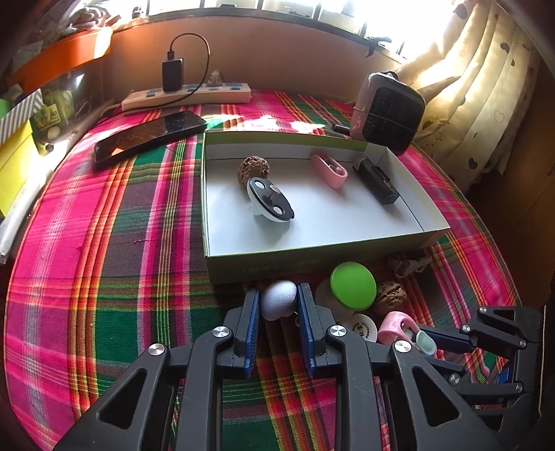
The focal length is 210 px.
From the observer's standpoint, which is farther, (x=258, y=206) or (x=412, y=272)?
(x=412, y=272)

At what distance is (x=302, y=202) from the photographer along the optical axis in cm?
19.9

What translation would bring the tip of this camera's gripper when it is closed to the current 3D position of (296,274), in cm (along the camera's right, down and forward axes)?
(1.4, -0.7, 2.2)

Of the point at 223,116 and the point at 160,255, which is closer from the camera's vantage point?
the point at 160,255

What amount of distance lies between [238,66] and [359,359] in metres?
0.57

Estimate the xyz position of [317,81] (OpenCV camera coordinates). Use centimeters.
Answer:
(10.7, -41.0, 45.0)

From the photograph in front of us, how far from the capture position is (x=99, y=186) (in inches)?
6.58

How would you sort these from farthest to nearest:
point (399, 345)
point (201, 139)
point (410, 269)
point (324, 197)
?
1. point (201, 139)
2. point (324, 197)
3. point (410, 269)
4. point (399, 345)

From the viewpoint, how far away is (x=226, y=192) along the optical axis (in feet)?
0.62

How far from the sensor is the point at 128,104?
0.27 meters

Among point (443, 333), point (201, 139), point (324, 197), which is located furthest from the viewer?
point (201, 139)

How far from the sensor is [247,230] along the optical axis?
0.550 feet

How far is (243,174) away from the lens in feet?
0.59

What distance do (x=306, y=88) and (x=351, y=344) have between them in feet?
1.93

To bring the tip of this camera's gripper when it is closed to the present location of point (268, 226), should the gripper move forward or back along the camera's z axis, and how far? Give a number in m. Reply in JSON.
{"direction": "forward", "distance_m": 0.043}

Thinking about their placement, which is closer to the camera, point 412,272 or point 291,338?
point 291,338

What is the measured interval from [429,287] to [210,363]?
0.21 meters

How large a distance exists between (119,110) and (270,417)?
509mm

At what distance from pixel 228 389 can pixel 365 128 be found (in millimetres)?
356

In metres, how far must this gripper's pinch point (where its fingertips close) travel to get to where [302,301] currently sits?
0.03

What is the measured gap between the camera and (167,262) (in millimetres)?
140

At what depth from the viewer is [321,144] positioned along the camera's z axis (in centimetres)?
23.4

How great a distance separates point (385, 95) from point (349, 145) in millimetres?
117

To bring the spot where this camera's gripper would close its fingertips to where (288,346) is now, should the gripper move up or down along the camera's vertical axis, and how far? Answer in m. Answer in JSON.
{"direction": "down", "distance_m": 0.035}

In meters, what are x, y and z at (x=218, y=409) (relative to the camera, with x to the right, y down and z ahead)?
(-0.018, 0.054, 0.048)

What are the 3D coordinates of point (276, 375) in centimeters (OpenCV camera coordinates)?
(-0.1, 8.5, 11.0)

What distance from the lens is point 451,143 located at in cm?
51.7
